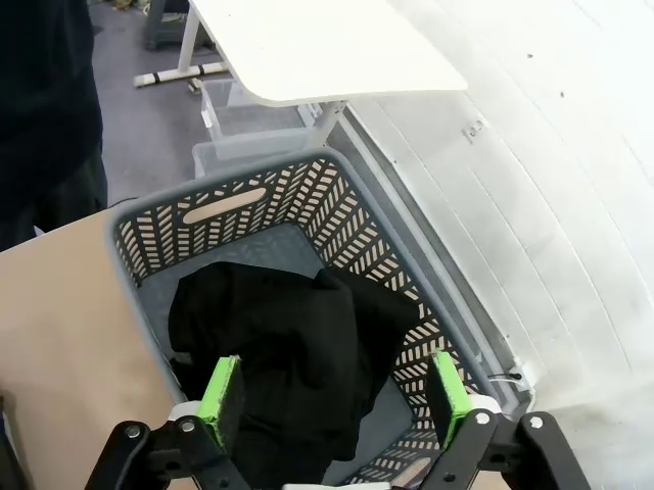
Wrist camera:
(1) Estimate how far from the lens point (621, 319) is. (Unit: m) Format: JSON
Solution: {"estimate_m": 1.035}
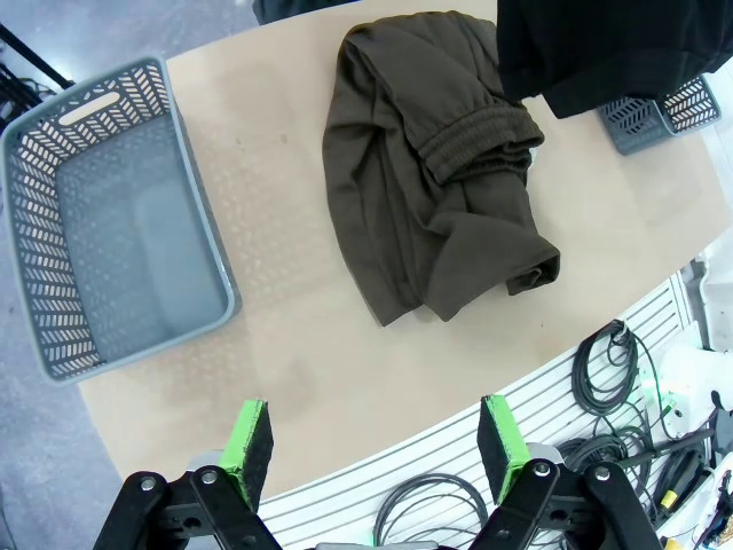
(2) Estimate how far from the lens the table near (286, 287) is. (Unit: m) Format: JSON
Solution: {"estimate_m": 0.483}
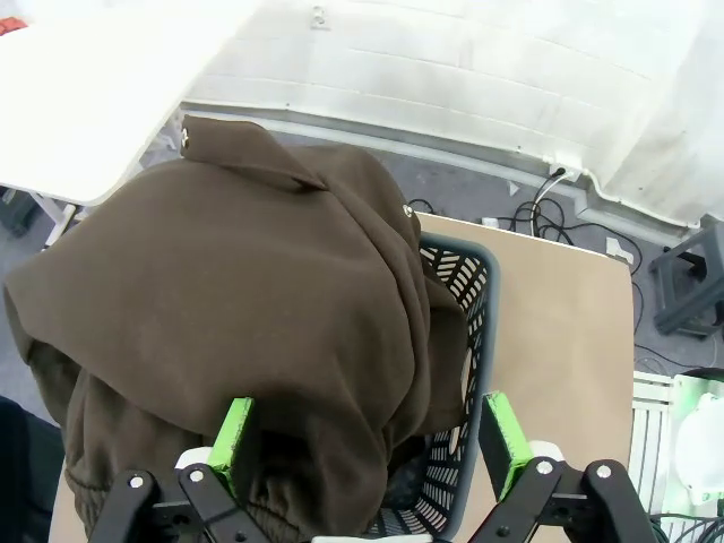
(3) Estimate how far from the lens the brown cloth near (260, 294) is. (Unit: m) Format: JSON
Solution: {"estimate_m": 0.158}
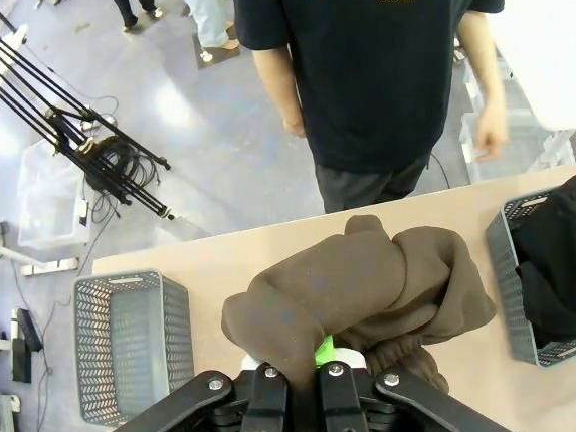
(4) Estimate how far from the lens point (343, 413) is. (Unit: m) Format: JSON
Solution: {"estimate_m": 0.083}
